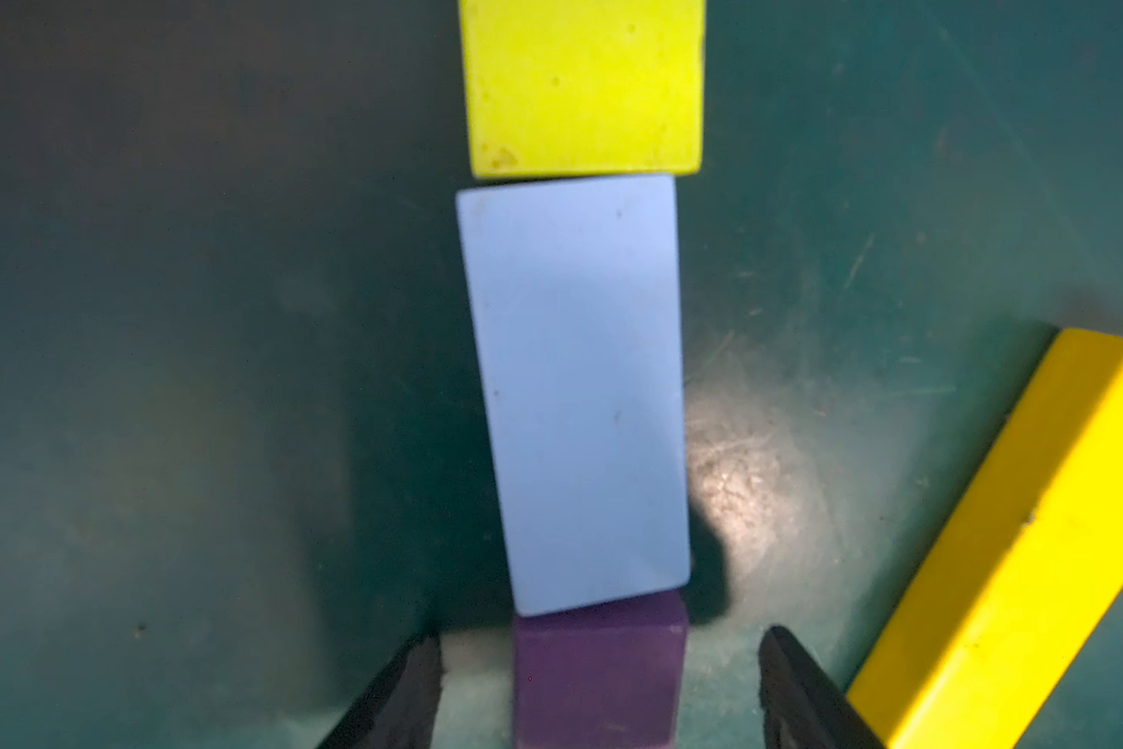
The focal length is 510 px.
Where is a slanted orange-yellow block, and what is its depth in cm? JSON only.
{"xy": [1040, 548], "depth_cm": 9.6}
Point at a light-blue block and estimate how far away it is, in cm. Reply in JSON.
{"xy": [579, 389], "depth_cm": 7.3}
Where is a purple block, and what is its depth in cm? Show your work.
Pixel: (598, 685)
Opposite edges: (514, 678), (681, 678)
Size in the image = 681 − 514 = 167 px
Actual size ≈ 2.7 cm
Depth = focal length × actual size / size in the image = 510 × 2.7 / 167 = 8.2 cm
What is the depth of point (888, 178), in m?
0.087
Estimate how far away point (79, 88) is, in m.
0.067
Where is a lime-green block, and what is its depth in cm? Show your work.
Pixel: (582, 9)
Opposite edges: (460, 14), (704, 14)
Size in the image = 704 − 460 = 244 px
Actual size ≈ 2.9 cm
Depth = focal length × actual size / size in the image = 510 × 2.9 / 244 = 6.1 cm
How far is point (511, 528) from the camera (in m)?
0.076
